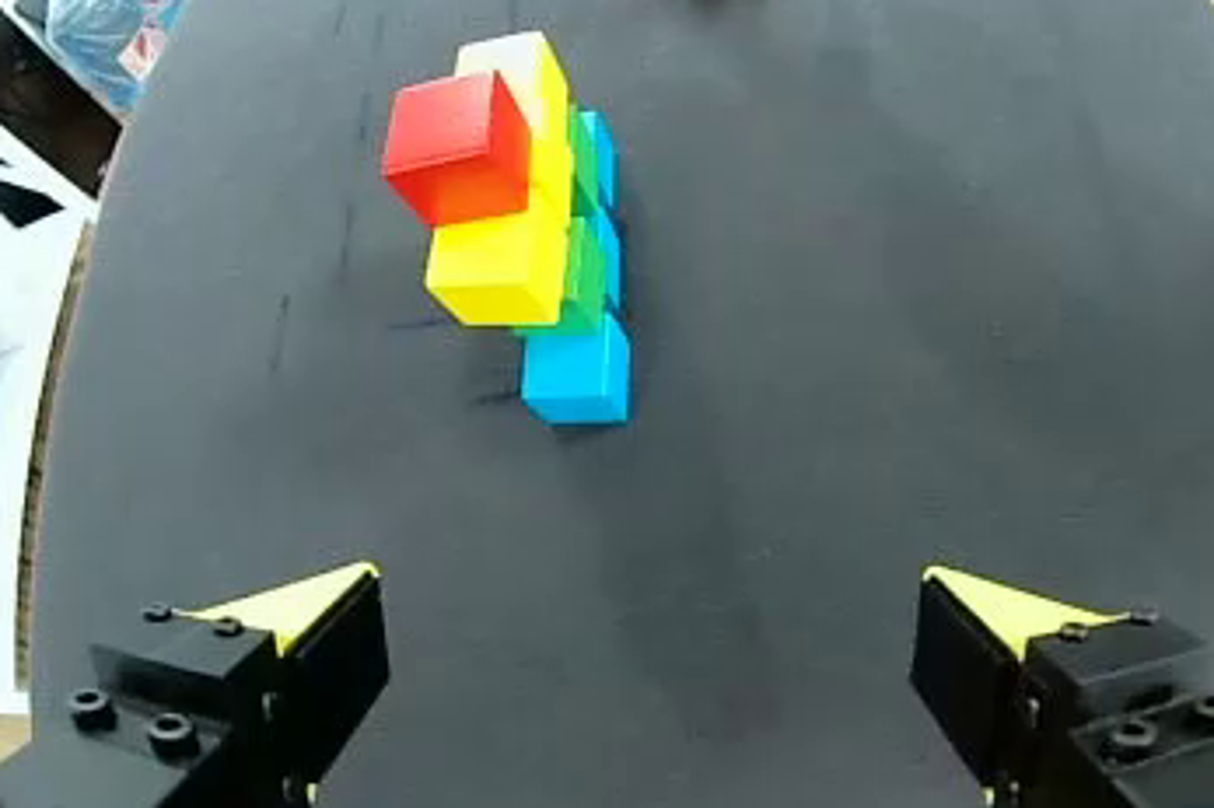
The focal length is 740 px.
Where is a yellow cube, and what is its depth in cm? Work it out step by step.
Position in the image: (491, 267)
Edges: (432, 250), (565, 250)
Size in pixels = 565 - 432 = 133 px
Actual size ≈ 3.8 cm
Depth = focal length × actual size / size in pixels = 740 × 3.8 / 133 = 21.1 cm
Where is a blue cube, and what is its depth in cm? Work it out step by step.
Position in the image: (579, 372)
Edges: (575, 337), (575, 424)
Size in pixels = 424 - 337 = 87 px
Actual size ≈ 3.1 cm
Depth = focal length × actual size / size in pixels = 740 × 3.1 / 87 = 26.4 cm
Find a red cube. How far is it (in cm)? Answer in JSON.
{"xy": [453, 162], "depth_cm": 17.8}
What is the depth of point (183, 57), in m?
0.436
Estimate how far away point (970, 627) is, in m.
0.085
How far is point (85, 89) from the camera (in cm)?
154.7
